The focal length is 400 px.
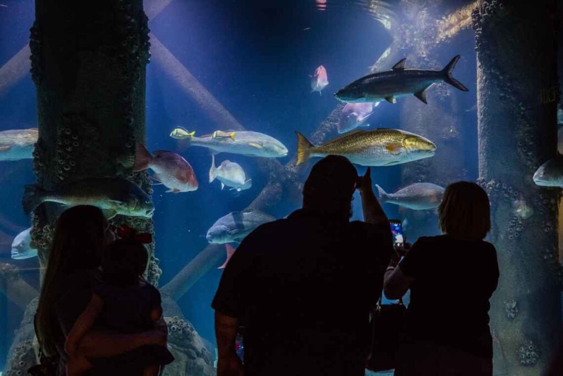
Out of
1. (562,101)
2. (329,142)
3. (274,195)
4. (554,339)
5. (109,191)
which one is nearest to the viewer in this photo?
(109,191)

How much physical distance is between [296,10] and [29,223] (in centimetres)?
1015

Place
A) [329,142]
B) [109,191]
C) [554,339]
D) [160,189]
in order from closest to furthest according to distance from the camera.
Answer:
[109,191]
[329,142]
[554,339]
[160,189]

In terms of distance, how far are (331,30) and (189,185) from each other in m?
9.55

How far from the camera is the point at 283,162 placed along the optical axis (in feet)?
34.9

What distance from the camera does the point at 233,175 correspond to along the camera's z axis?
831 cm

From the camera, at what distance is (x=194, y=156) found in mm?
11875

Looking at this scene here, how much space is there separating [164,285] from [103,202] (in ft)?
26.8

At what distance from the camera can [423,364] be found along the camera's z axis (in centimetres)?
218

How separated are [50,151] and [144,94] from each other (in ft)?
3.48

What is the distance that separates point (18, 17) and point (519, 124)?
13544mm

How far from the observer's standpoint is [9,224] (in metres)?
11.7

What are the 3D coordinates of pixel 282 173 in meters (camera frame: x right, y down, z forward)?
(0.02, -0.35, 9.80)

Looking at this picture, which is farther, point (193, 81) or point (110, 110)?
point (193, 81)

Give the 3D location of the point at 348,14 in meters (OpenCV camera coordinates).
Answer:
(1.95, -5.01, 11.70)

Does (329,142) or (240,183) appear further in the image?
(240,183)

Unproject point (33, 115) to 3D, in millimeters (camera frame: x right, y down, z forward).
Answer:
(-7434, -2173, 12125)

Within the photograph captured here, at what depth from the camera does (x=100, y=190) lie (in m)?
3.35

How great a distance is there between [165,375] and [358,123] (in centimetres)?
595

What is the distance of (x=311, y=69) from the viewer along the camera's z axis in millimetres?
12766

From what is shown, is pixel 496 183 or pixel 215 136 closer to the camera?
pixel 496 183

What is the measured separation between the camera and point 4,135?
7348mm

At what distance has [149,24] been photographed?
11.9 meters
